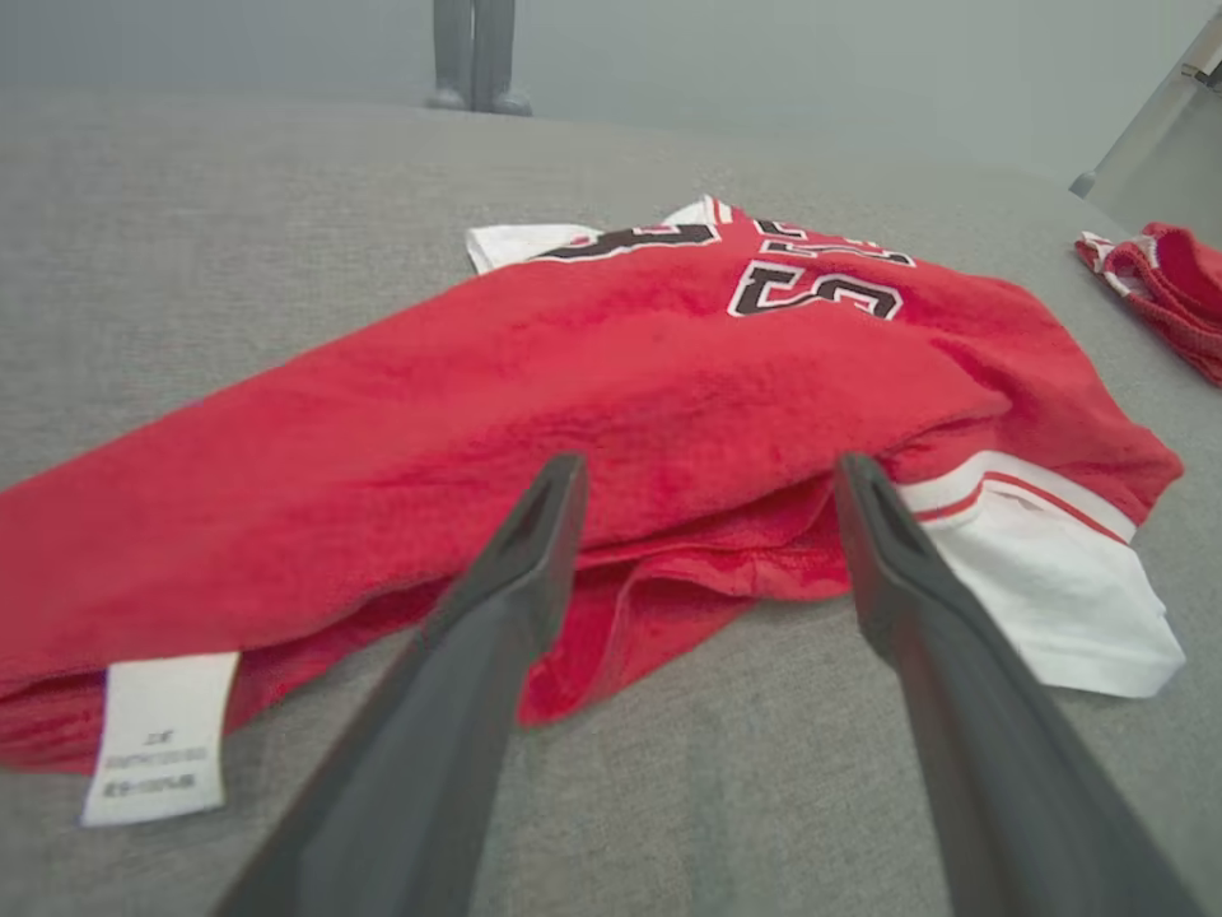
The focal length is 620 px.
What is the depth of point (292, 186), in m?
0.263
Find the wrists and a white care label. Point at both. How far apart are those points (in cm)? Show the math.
Wrists: pixel (1208, 306), depth: about 39.0 cm
White care label: pixel (159, 731), depth: about 12.1 cm
Gap across the image: about 46.4 cm
Depth gap = 39.0 - 12.1 = 26.9 cm
Straight-line distance = sqrt(gap across the image^2 + depth gap^2) = sqrt(46.4^2 + 26.9^2) = 53.6 cm
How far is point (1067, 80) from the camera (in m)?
0.864
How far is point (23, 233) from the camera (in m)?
0.211
